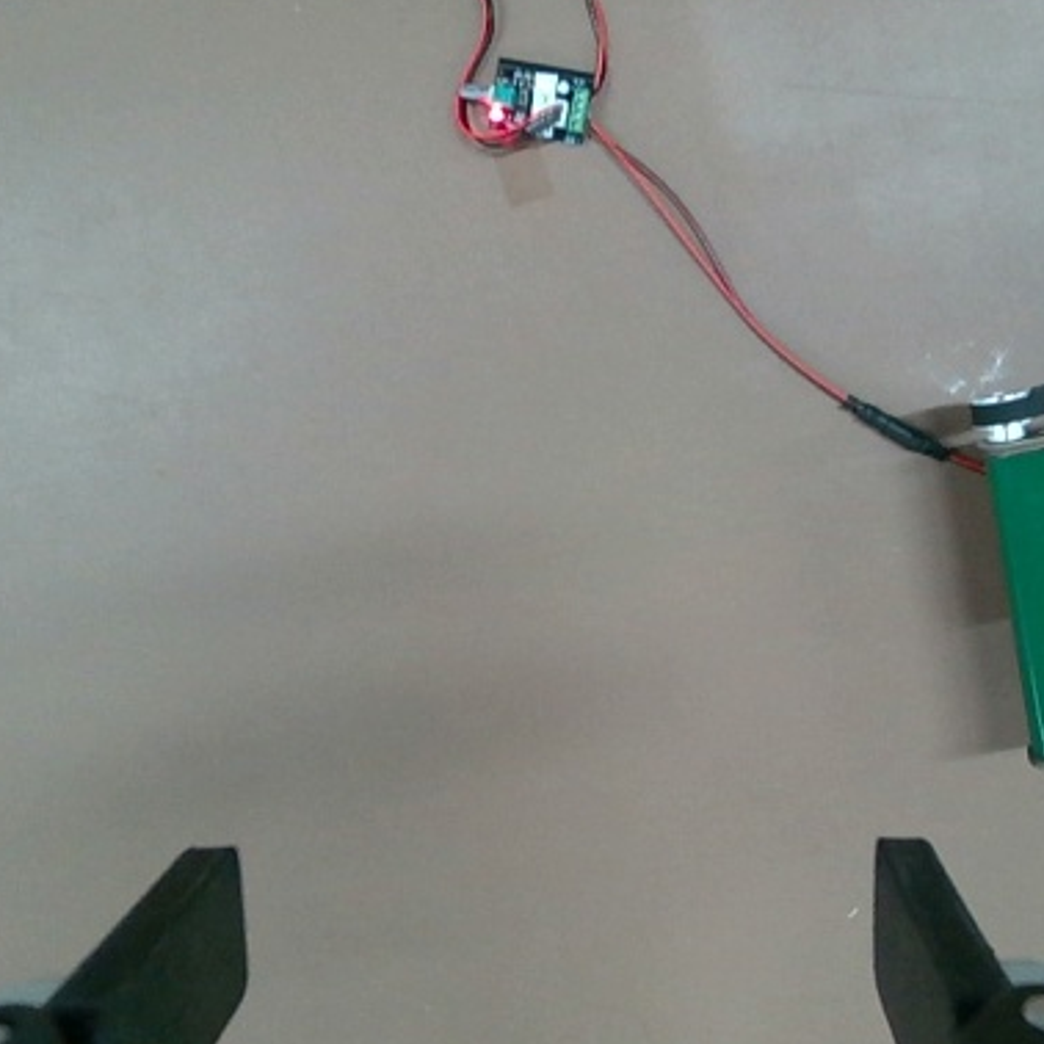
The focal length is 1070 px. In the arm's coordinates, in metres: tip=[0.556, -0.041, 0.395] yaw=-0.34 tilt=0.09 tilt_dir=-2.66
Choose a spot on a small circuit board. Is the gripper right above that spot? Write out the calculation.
Small circuit board: pixel (534, 98)
Going straight down, the gripper lands at: (658, 464)
Error right in the picture ~ -0.058 m
Error up in the picture ~ 0.185 m
Picture right, in the arm's axes = (cos(yaw), sin(yaw)) = (cos(-0.34), sin(-0.34)) = (0.943, -0.333)
Picture up, in the arm's axes = (-sin(yaw), cos(yaw)) = (0.333, 0.943)
Move = error right * picture right + error up * picture up = -0.058 * (0.943, -0.333) + 0.185 * (0.333, 0.943) = (0.007, 0.194) m
Goal = tip + move = (0.556, -0.041) + (0.007, 0.194) = (0.563, 0.153) m
Length of the move = sqrt(0.007**2 + 0.194**2) = 0.194 m
Lined up (within 0.02 m)? 0.194 >= 0.02, so no
